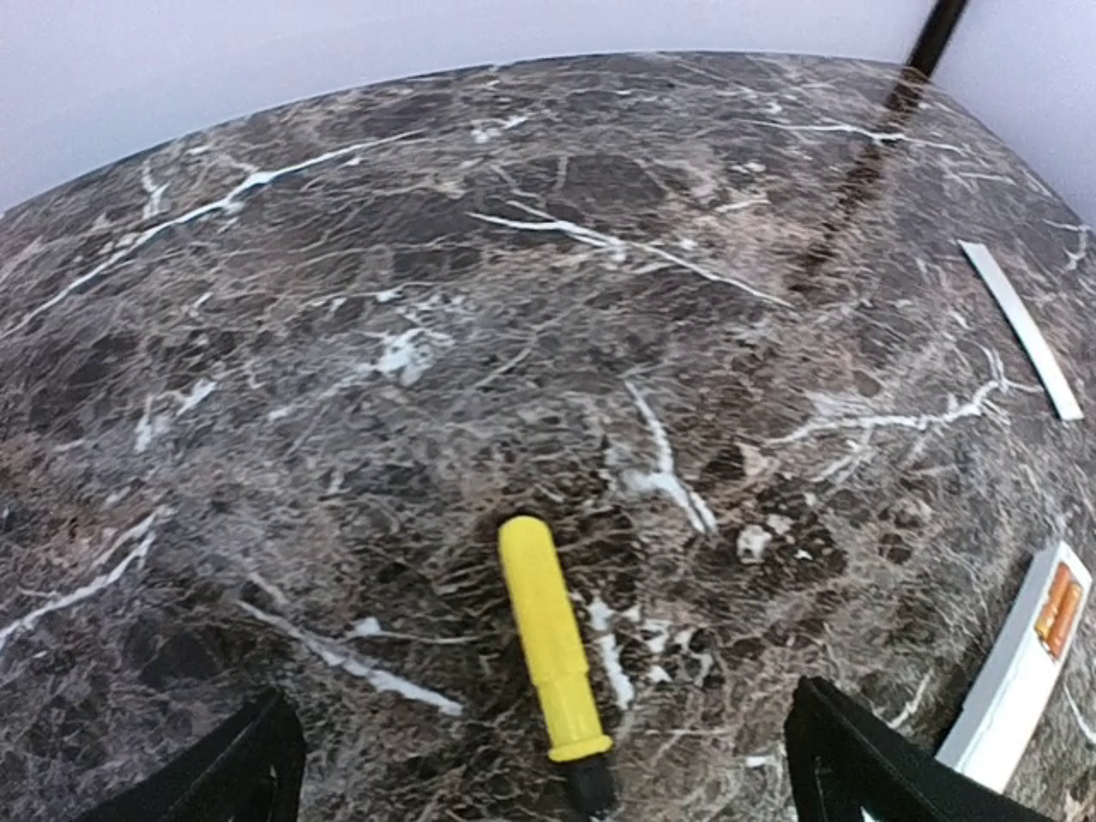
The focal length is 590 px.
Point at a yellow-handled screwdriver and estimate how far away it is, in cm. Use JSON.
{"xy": [552, 660], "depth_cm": 16.9}
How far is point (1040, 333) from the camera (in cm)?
30.2
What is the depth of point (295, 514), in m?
0.201
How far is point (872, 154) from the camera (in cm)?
38.4
